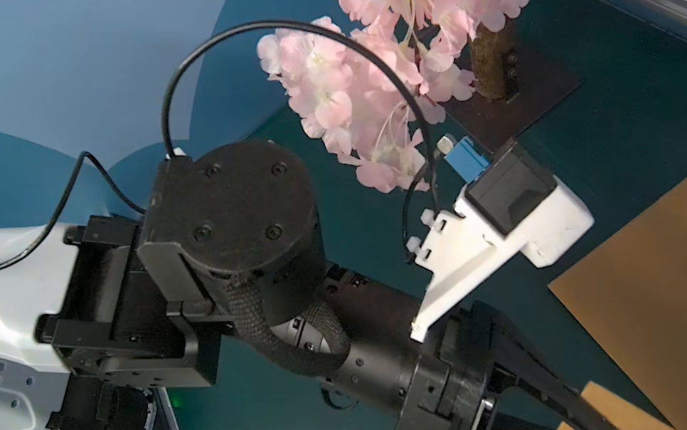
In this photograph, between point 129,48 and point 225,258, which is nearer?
point 225,258

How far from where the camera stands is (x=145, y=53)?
65.2cm

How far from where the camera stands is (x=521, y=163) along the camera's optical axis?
0.194 metres

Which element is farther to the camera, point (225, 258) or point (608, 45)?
point (608, 45)

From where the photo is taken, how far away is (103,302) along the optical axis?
240 mm

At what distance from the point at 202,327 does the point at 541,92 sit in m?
0.526

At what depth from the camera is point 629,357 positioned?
436 millimetres

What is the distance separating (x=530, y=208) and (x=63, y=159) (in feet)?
2.274

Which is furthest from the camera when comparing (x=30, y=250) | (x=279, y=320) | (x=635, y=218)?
(x=635, y=218)

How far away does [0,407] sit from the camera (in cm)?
39.1

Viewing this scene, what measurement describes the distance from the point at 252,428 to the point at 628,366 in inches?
14.86

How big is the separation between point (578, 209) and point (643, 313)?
33.1 centimetres

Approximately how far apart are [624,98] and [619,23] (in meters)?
0.121

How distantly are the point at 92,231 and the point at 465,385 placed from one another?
0.640 ft

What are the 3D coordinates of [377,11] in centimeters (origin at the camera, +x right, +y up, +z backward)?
(2.0, 11.1, -27.5)

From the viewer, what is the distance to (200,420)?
0.555 m

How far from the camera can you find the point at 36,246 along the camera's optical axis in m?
0.238

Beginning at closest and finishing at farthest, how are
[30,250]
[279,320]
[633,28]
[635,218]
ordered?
[279,320]
[30,250]
[635,218]
[633,28]

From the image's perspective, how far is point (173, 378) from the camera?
0.247 meters

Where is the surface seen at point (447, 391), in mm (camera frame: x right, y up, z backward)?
(43, -67, -199)

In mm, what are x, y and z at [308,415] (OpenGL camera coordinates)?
(-37, -196, -515)

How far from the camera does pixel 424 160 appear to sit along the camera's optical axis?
1.052 feet
